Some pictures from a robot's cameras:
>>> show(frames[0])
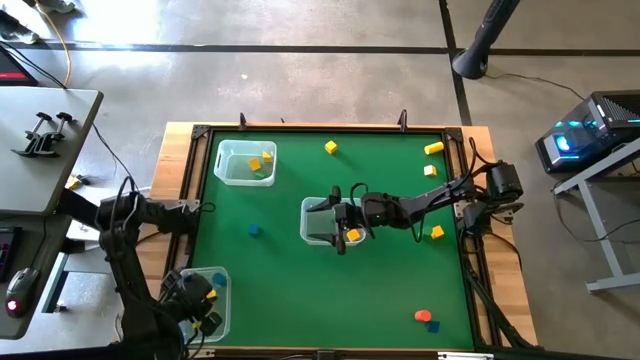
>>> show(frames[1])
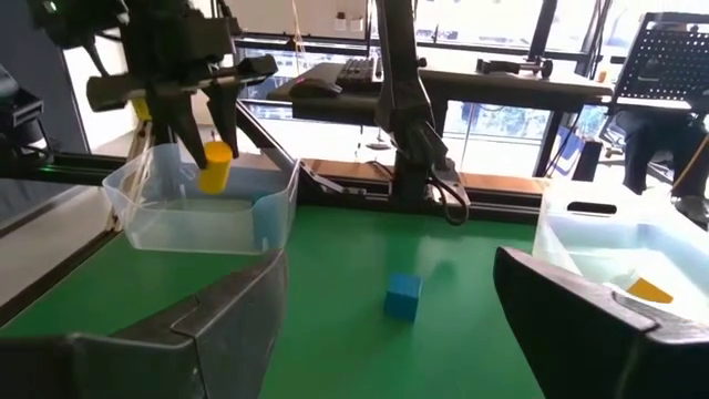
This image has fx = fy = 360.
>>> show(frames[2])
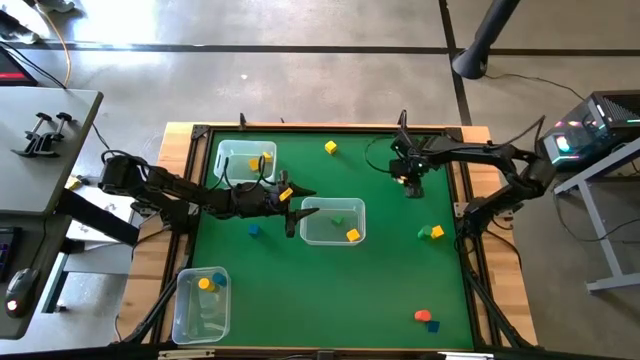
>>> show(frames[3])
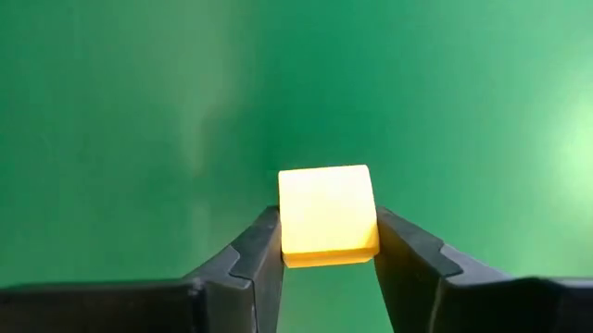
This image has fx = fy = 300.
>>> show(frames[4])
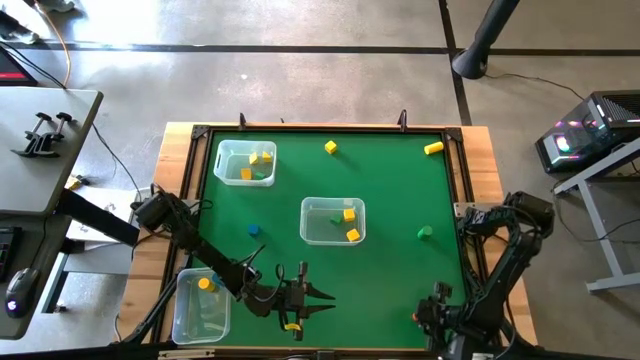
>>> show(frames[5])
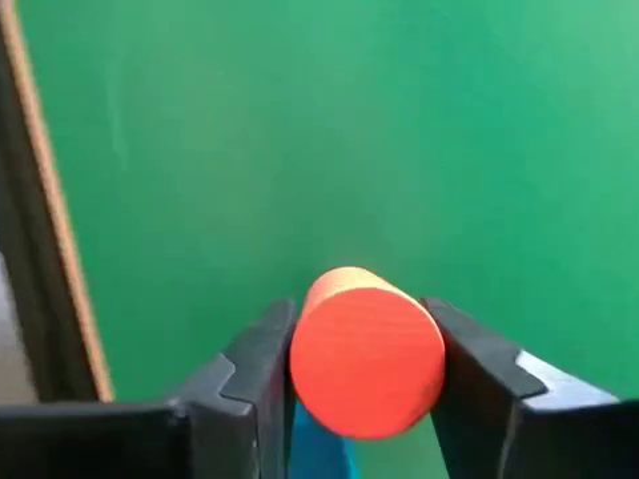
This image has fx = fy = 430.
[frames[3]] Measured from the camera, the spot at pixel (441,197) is 0.132 metres away.
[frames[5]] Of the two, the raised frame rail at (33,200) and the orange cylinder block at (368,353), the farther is the raised frame rail.
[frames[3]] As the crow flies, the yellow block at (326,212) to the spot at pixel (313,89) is 0.047 metres.
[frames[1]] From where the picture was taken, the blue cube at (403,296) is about 0.326 metres away.
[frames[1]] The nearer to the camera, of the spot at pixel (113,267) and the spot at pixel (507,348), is the spot at pixel (507,348).
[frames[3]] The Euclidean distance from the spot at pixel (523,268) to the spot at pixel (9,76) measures 0.224 metres.
